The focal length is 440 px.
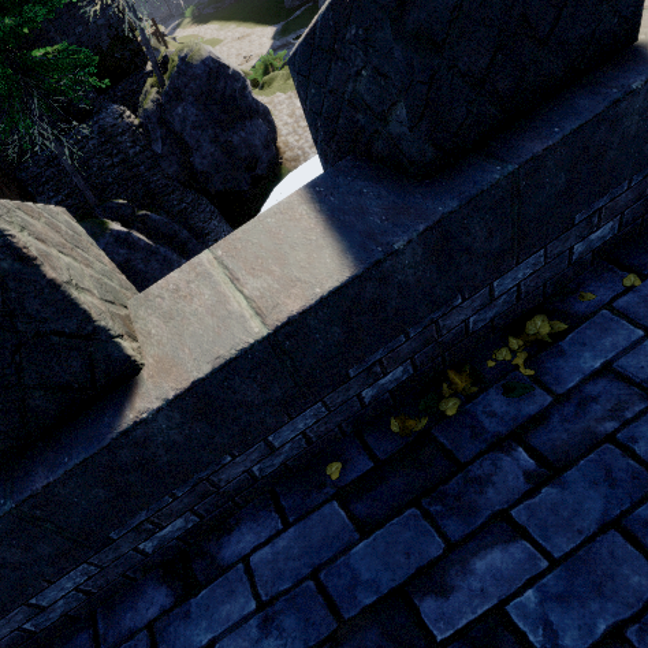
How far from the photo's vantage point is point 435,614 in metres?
1.93

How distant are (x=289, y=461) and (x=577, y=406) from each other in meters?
1.56

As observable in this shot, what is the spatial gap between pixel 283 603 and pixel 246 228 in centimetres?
203

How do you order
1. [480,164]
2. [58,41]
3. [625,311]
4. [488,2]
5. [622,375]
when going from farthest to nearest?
[58,41] > [625,311] > [622,375] > [480,164] > [488,2]

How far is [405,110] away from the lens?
2.05 metres

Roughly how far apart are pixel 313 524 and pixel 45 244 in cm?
191

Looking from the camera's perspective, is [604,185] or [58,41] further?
[58,41]

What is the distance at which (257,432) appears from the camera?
222 centimetres

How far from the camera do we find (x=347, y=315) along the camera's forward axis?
209 centimetres

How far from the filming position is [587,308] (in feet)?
9.07

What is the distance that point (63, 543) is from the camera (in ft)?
6.42

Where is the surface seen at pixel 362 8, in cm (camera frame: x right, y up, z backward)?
(15, 128, -190)

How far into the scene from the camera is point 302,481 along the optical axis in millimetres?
2531

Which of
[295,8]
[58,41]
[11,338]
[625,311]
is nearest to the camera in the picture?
[11,338]

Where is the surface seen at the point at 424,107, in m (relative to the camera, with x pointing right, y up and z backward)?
(0.43, 0.95, -2.04)

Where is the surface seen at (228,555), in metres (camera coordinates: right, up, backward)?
(-0.54, -1.32, -2.37)

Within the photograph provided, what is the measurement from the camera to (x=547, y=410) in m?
2.42

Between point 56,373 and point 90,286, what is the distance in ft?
1.47

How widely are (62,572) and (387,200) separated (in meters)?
2.53

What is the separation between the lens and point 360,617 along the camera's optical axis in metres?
2.01

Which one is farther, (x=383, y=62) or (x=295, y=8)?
(x=295, y=8)

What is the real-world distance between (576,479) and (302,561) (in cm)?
139

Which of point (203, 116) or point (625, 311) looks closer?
point (625, 311)
